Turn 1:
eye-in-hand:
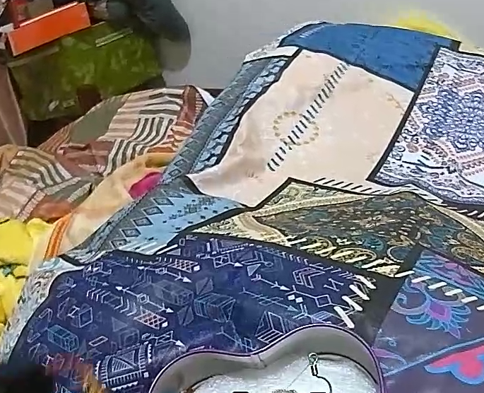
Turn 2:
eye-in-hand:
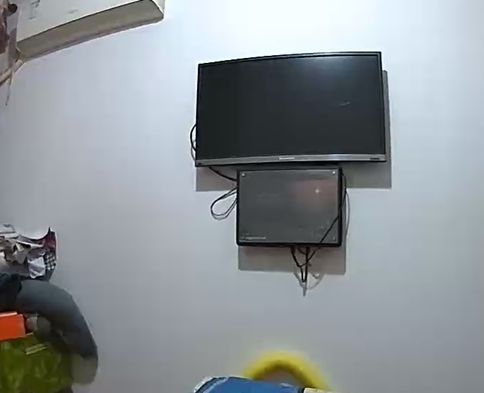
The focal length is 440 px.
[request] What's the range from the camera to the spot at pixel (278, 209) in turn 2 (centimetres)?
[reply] About 160.4 cm.
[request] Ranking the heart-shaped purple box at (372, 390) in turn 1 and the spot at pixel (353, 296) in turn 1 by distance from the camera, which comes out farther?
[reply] The spot at pixel (353, 296) in turn 1 lies farther out.
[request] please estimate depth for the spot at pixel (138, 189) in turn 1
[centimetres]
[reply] Close to 53.8 cm.
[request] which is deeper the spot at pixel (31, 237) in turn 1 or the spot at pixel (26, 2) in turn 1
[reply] The spot at pixel (26, 2) in turn 1 is further.
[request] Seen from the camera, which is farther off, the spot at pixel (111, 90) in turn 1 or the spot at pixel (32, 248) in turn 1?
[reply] The spot at pixel (111, 90) in turn 1 is deeper.
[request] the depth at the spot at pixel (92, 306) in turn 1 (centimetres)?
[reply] Maybe 25.0 cm.
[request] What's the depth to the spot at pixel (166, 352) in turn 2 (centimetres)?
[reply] I'd say 174.8 cm.
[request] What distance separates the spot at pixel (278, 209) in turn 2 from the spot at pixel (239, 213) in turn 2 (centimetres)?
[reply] About 15.1 cm apart.
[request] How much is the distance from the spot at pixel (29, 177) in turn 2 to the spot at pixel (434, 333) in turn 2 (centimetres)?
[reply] Straight line: 200.5 cm.
